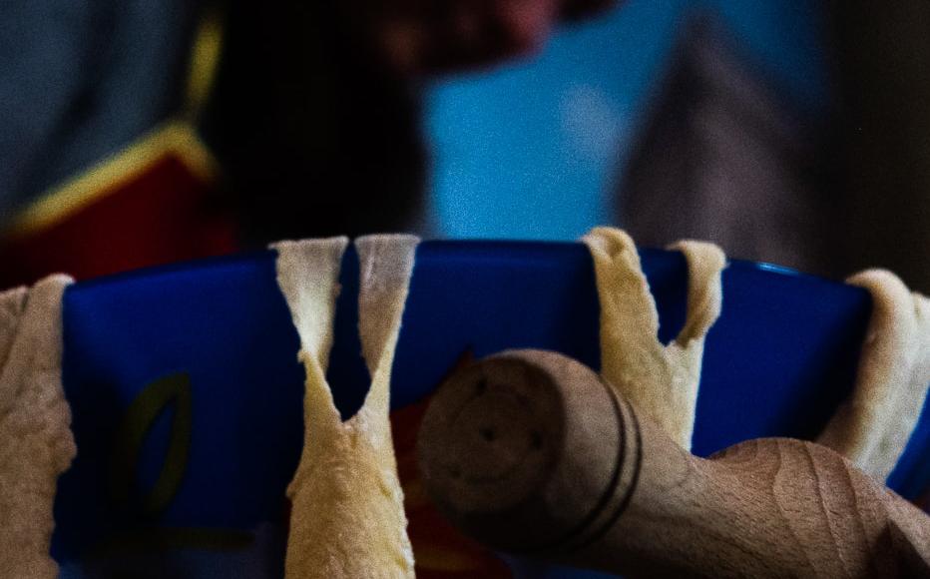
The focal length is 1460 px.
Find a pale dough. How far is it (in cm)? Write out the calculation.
Position in the image: (639, 329)
Opposite edges: (629, 236), (683, 447)
Size in the image = sqrt((683 - 629)^2 + (447 - 236)^2) = 218 px
True size: about 5.8 cm
Distance = focal length * true size / size in the image = 1460 * 5.8 / 218 = 38.8 cm
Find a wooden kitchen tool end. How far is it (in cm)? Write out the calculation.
Position in the image: (528, 452)
Opposite edges: (420, 430), (636, 472)
Size in the image = sqrt((636 - 420)^2 + (472 - 430)^2) = 220 px
True size: about 4.3 cm
Distance = focal length * true size / size in the image = 1460 * 4.3 / 220 = 28.5 cm
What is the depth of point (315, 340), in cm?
38.9
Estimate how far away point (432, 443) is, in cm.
29.1
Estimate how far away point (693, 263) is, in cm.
39.8
